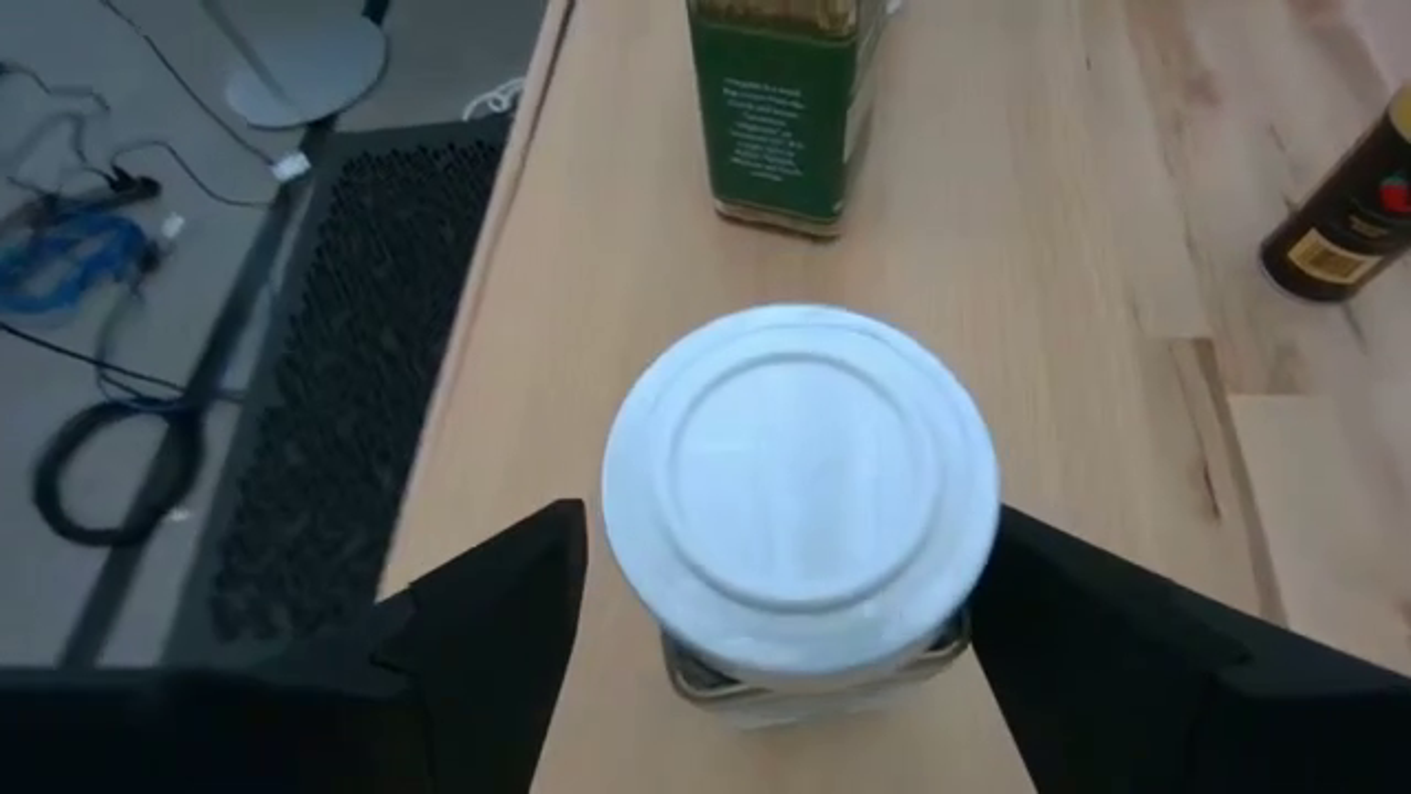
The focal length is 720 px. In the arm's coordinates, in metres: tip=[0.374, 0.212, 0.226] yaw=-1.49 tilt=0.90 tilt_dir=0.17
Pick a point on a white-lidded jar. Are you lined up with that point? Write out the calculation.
White-lidded jar: pixel (799, 486)
Where the gripper would land, going straight down: (777, 529)
Gap right in the picture ~ 0.004 m
Gap up in the picture ~ -0.006 m (measured parallel to the ground, though from here the point appears above the landing spot)
Picture right, in the arm's axes = (cos(yaw), sin(yaw)) = (cos(-1.49), sin(-1.49)) = (0.081, -0.997)
Picture up, in the arm's axes = (-sin(yaw), cos(yaw)) = (0.997, 0.081)
Move = gap right * picture right + gap up * picture up = 0.004 * (0.081, -0.997) + (-0.006) * (0.997, 0.081) = (-0.006, -0.004) m
New position = tip + move = (0.374, 0.212) + (-0.006, -0.004) = (0.368, 0.208) m
Length of the move = sqrt((-0.006)**2 + (-0.004)**2) = 0.007 m
Lined up (within 0.02 m)? 0.007 < 0.02, so yes
